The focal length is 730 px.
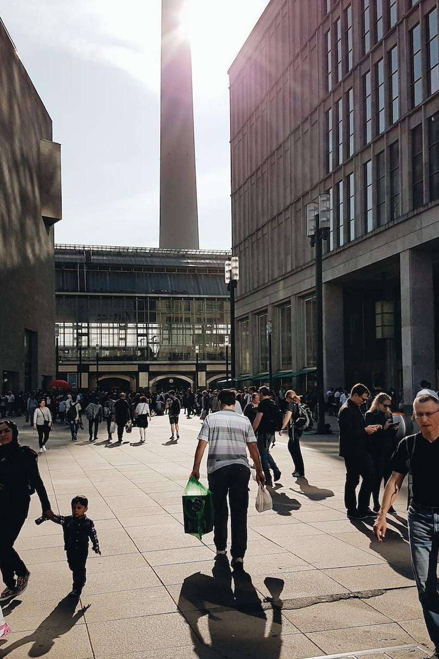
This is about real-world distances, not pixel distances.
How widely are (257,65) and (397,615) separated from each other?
193 feet

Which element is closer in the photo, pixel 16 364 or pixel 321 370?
pixel 321 370

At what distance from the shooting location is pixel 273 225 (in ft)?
183

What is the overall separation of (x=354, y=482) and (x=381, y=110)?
3081 centimetres

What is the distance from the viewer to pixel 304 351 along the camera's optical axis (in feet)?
164

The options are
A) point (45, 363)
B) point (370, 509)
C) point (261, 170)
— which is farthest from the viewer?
point (45, 363)

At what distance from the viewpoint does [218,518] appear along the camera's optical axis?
7.92 m

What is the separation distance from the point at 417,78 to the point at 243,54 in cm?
3329

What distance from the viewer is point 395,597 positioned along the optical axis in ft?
21.1

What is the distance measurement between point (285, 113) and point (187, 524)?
1919 inches

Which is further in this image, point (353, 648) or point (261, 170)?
point (261, 170)

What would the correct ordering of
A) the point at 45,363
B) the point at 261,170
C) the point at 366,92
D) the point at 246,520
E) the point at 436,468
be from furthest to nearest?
the point at 45,363 → the point at 261,170 → the point at 366,92 → the point at 246,520 → the point at 436,468

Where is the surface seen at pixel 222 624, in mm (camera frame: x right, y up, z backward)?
(26, -2360, -5865)

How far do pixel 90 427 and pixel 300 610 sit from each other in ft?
72.0

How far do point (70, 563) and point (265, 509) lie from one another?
2.35 metres

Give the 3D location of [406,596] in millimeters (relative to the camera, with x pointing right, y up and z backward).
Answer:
(1649, -2353, -6464)

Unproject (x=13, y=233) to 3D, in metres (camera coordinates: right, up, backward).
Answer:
(-16.11, 7.49, -57.28)

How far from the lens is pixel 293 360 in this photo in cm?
5114

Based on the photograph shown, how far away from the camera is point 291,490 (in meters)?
12.8

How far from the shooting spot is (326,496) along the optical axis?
1216 centimetres

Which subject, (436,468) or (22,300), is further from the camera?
(22,300)

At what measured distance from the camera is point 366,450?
10.3 m

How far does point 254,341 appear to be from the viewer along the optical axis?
61.6m
